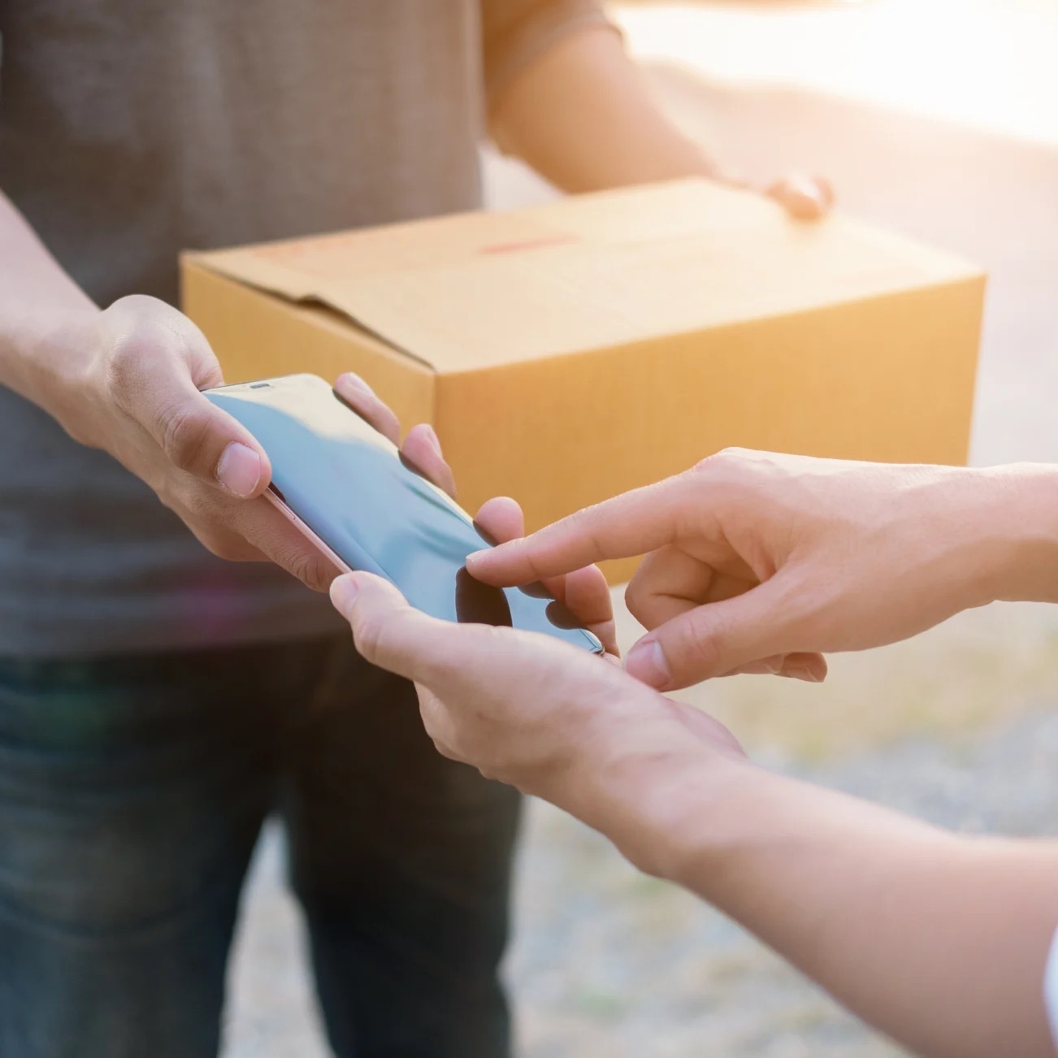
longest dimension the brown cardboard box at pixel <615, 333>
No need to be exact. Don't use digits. Fourteen inches
